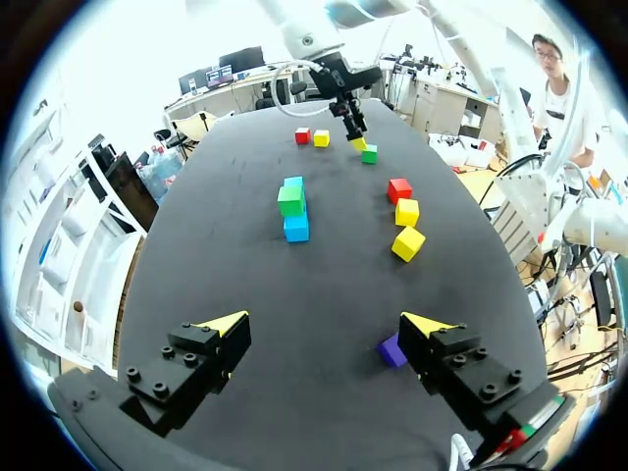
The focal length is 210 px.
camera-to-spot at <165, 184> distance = 156 centimeters
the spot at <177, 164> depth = 158 centimeters
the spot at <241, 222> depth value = 32 centimeters
